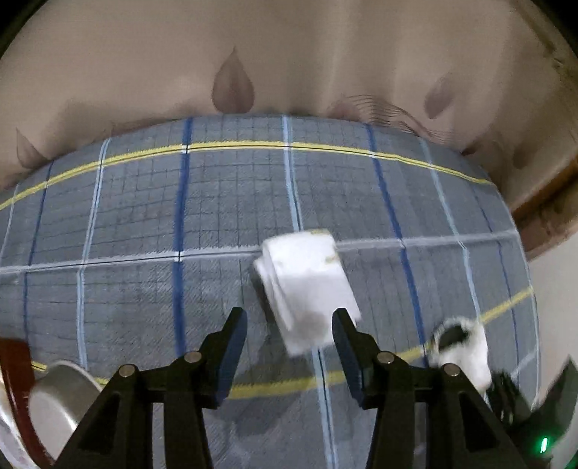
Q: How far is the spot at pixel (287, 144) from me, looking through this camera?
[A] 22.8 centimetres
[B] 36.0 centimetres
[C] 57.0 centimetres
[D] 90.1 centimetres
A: A
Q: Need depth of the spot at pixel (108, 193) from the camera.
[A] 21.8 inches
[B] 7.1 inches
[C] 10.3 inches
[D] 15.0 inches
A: B
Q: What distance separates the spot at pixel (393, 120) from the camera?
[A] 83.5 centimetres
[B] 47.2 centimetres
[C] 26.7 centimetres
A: C
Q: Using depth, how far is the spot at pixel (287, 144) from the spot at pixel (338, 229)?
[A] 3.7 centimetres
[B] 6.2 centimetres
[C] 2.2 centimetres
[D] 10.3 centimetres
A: D
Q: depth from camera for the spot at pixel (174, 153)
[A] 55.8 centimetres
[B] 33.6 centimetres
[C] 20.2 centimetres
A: C
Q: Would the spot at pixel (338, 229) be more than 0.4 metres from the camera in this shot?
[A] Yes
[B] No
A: B
